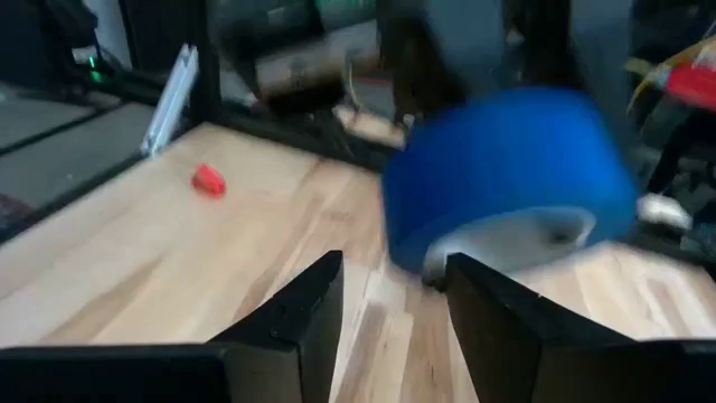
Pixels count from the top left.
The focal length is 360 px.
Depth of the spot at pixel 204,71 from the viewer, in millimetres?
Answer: 509 mm
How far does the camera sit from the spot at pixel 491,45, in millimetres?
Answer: 103 mm
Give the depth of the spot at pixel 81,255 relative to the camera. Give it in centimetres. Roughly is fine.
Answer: 33 cm
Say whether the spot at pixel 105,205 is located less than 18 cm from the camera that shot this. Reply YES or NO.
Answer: NO
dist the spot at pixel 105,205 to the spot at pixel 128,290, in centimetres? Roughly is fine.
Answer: 13 cm
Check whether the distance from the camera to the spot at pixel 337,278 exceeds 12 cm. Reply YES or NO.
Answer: NO
